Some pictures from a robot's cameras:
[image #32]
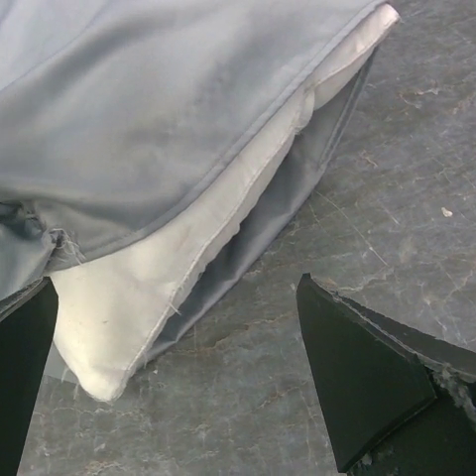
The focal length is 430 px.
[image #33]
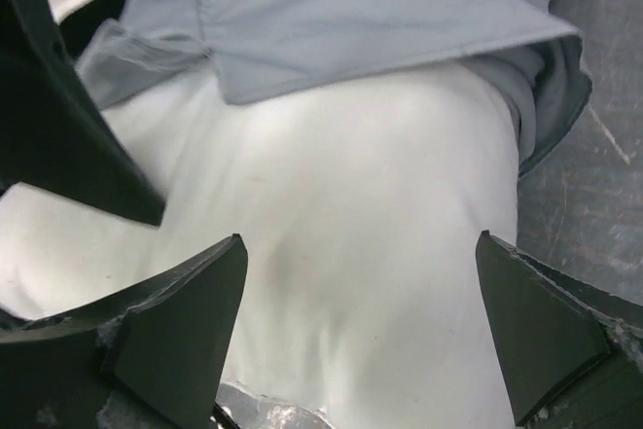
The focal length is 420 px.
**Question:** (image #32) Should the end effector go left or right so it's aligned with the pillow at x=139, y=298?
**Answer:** Left.

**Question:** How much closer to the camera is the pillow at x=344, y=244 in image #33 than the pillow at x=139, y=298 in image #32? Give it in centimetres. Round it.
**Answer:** 6 cm.

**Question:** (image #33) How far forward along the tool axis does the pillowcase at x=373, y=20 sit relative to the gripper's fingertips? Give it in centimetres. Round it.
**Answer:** 13 cm.

